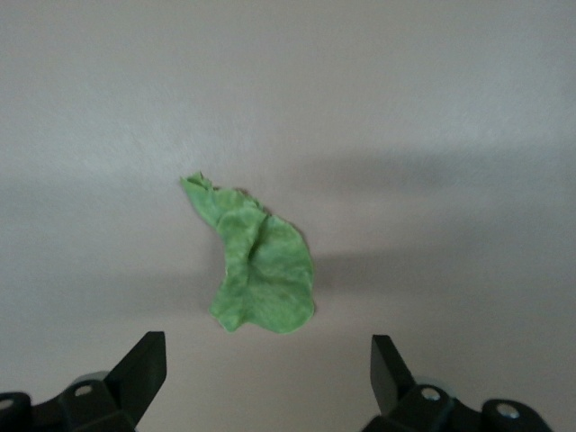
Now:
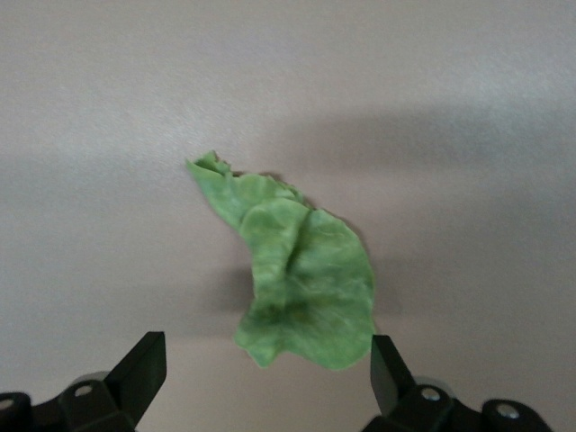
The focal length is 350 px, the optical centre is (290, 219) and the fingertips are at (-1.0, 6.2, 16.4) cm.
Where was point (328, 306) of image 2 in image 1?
[278, 284]
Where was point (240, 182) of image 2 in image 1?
[218, 194]
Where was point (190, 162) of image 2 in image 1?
[183, 179]
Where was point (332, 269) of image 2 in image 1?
[282, 258]
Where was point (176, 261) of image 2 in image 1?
[167, 250]
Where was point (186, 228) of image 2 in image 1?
[177, 226]
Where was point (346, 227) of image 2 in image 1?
[293, 228]
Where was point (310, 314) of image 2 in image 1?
[265, 289]
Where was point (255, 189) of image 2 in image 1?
[228, 199]
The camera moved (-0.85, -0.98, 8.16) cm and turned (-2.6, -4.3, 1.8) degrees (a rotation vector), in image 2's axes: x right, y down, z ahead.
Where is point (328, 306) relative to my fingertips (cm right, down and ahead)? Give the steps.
Match in image 1: (278, 284)
Lens distortion: small
Without the rotation = (278, 284) rotated by (2.6, 4.3, -1.8) degrees = (306, 268)
Disparity in y = 268 - 306 = -38 px
Pixels from centre = 268 - 219 = 49 px
Depth = (focal length * move down - pixels from centre * move ahead) / disparity = (350 * (-0.98) - 49 * 8.16) / (-38) = (-343 - 399.84) / (-38) = -742.84 / (-38) = 19.5 cm
Right of the camera = (x - centre x) * depth / focal length = (328 - 290) * 19.5 / 350 = 2.1 cm
Down from the camera = (y - centre y) * depth / focal length = (306 - 219) * 19.5 / 350 = 4.8 cm
From the fingertips = (right, down, depth) - fingertips = (2.1, 4.8, 19.5) - (-1.0, 6.2, 16.4) = (3.1, -1.4, 3.1) cm
If I closed now, would that point be between the fingertips? no
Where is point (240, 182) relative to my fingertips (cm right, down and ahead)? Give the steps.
Match in image 1: (218, 194)
Lens distortion: small
Without the rotation = (218, 194) rotated by (2.6, 4.3, -1.8) degrees = (244, 180)
Disparity in x = 244 - 240 = 4 px, too small to triangulate
Depth by eye ≈ 18.3 cm
Right of the camera = (x - centre x) * depth / focal length = (240 - 290) * 18.3 / 350 = -2.6 cm
Down from the camera = (y - centre y) * depth / focal length = (182 - 219) * 18.3 / 350 = -1.9 cm
From the fingertips = (right, down, depth) - fingertips = (-2.6, -1.9, 18.3) - (-1.0, 6.2, 16.4) = (-1.6, -8.1, 1.9) cm
If I closed now, would that point be between the fingertips? no
